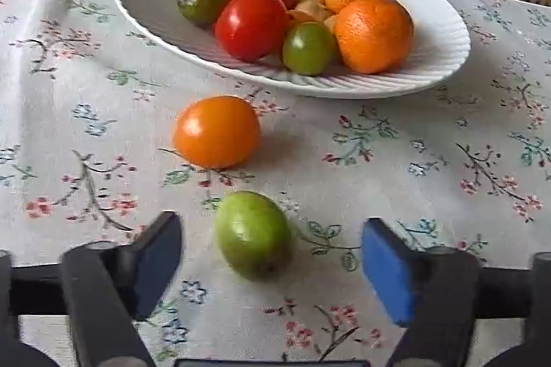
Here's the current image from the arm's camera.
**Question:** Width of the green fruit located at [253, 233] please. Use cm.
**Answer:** around 2.7 cm

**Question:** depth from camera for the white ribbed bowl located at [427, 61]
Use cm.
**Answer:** around 26.1 cm

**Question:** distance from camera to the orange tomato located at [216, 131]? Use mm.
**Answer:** around 208 mm

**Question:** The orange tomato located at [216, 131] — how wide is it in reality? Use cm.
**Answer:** around 3.8 cm

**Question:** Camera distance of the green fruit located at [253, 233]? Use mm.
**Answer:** around 173 mm

